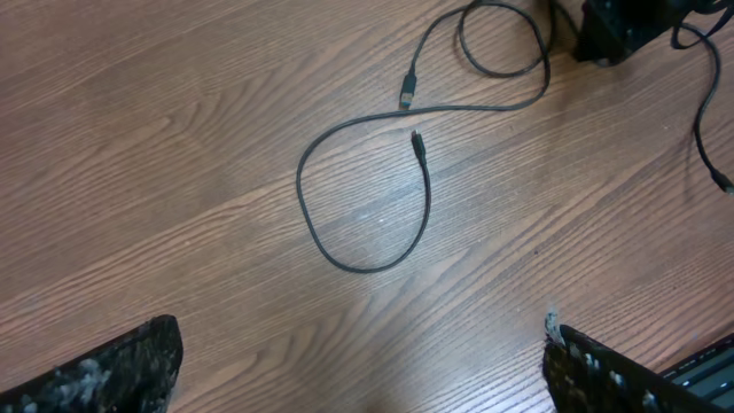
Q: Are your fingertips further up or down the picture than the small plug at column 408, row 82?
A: The fingertips are further down in the picture.
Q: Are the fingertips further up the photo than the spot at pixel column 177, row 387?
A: Yes.
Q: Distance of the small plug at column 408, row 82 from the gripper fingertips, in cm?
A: Close to 38.1 centimeters.
